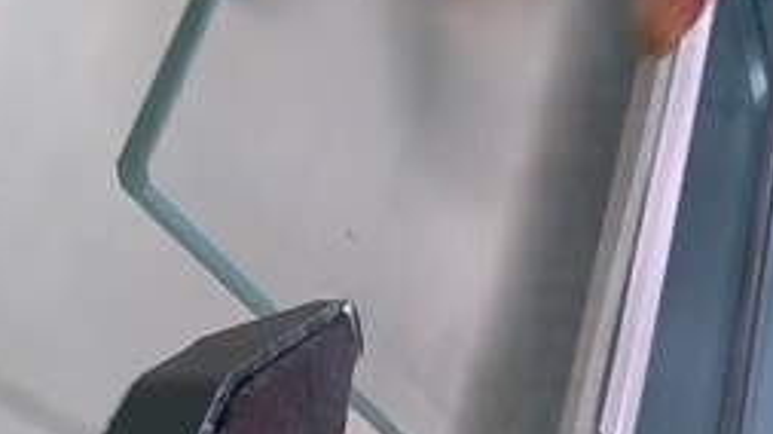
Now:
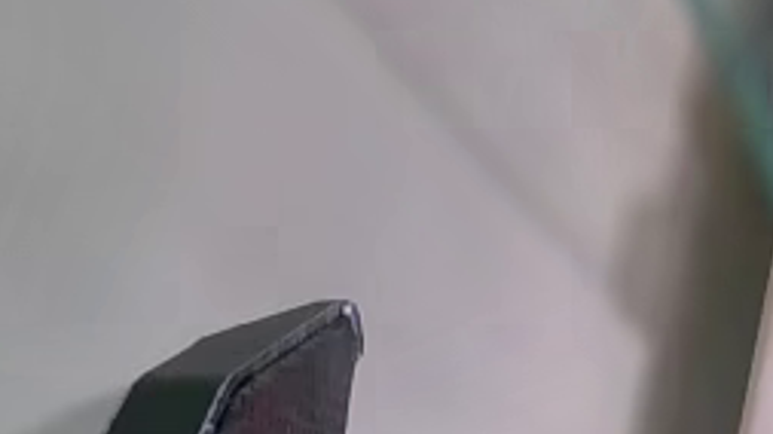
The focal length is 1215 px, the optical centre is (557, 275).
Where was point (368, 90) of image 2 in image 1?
out of view
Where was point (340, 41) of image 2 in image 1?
out of view
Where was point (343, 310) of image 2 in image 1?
on the gripper
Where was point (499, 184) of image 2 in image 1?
out of view
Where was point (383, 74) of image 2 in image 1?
out of view
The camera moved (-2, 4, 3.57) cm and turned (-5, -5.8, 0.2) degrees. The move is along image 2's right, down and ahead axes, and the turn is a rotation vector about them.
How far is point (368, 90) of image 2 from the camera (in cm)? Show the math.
Same point in image 1: out of view, so can't triangulate
Depth by eye ≈ 14.8 cm
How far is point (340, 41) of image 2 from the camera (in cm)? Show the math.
Same point in image 1: out of view, so can't triangulate
Depth by eye ≈ 14.2 cm
